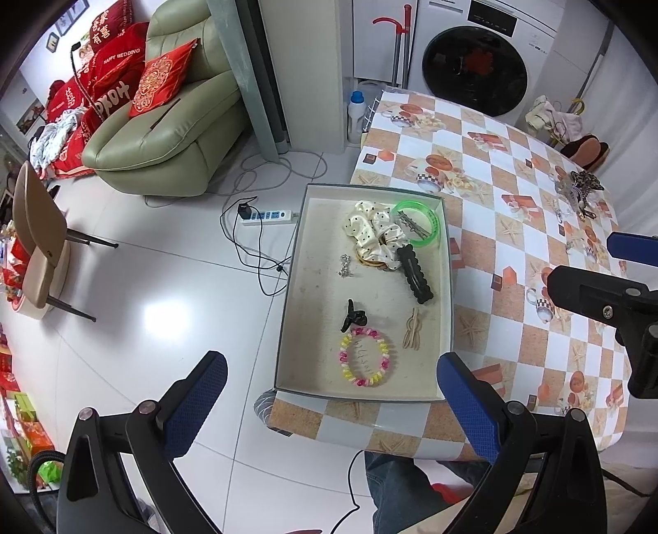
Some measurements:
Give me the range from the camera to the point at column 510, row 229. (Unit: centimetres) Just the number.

36.4

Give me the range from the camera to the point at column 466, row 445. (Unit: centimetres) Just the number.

25.9

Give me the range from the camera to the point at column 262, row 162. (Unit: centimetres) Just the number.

114.8

